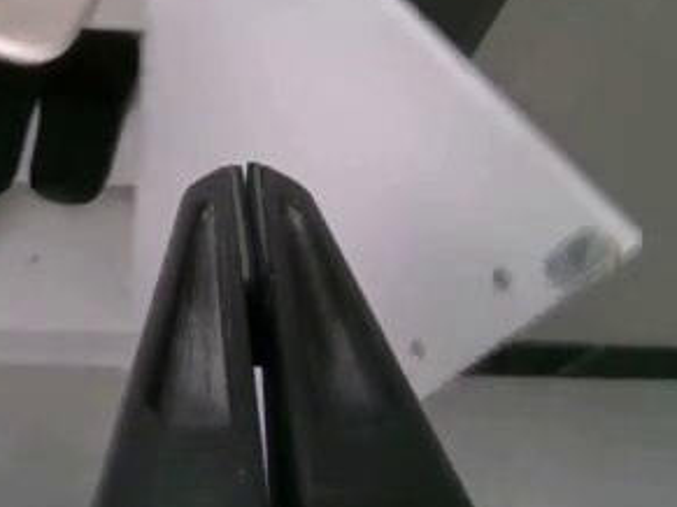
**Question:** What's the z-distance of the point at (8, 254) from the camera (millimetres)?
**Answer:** ~946 millimetres

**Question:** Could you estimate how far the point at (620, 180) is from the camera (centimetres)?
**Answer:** ~68.3 centimetres

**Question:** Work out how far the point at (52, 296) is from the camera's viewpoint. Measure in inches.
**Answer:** ~37.3 inches

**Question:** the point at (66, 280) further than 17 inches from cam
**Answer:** yes

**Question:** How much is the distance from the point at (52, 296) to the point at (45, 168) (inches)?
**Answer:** ~11.4 inches

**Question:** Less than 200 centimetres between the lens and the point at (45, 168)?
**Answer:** yes

